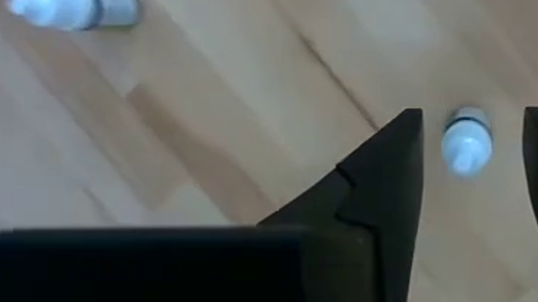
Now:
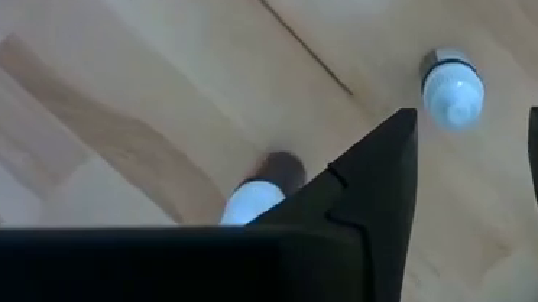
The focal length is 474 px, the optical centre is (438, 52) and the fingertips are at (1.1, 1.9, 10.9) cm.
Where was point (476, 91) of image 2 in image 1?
[479, 144]
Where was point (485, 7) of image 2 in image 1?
[500, 71]
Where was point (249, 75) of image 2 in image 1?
[305, 119]
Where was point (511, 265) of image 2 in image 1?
out of view
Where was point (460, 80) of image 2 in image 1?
[467, 133]
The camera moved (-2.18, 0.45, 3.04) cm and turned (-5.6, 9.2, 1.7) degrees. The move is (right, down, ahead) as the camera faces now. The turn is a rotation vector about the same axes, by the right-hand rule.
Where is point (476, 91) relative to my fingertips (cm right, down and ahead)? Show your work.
Same point in image 1: (479, 144)
Lens distortion: small
With the camera's turn undone = (479, 144) rotated by (5.6, -9.2, -1.7) degrees = (405, 96)
Parallax in x = 405 − 476 = -71 px
Pixels from centre = 405 − 438 = -33 px
Depth = (focal length × move right − pixels from centre × move ahead) ÷ parallax = (474 × (-2.18) − (-33) × 3.04) ÷ (-71) = (-1033.32 − (-100.32)) ÷ (-71) = -933 ÷ (-71) = 13.1 cm
Right of the camera = (x − centre x) × depth ÷ focal length = (476 − 438) × 13.1 ÷ 474 = 1.1 cm
Down from the camera = (y − centre y) × depth ÷ focal length = (91 − 52) × 13.1 ÷ 474 = 1.1 cm
Offset = (right, down, depth) − fingertips = (1.1, 1.1, 13.1) − (1.1, 1.9, 10.9) = (0.0, -0.8, 2.2) cm
Between the fingers? no
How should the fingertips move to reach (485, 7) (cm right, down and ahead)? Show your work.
Same point in image 1: (500, 71)
Lens distortion: small
With the camera's turn undone = (500, 71) rotated by (5.6, -9.2, -1.7) degrees = (423, 24)
Parallax in x = 423 − 485 = -62 px
Pixels from centre = 423 − 438 = -15 px
Depth = (focal length × move right − pixels from centre × move ahead) ÷ parallax = (474 × (-2.18) − (-15) × 3.04) ÷ (-62) = (-1033.32 − (-45.6)) ÷ (-62) = -987.72 ÷ (-62) = 15.9 cm
Right of the camera = (x − centre x) × depth ÷ focal length = (485 − 438) × 15.9 ÷ 474 = 1.6 cm
Down from the camera = (y − centre y) × depth ÷ focal length = (7 − 52) × 15.9 ÷ 474 = -1.5 cm
Offset = (right, down, depth) − fingertips = (1.6, -1.5, 15.9) − (1.1, 1.9, 10.9) = (0.5, -3.4, 5.0) cm
Between the fingers? no
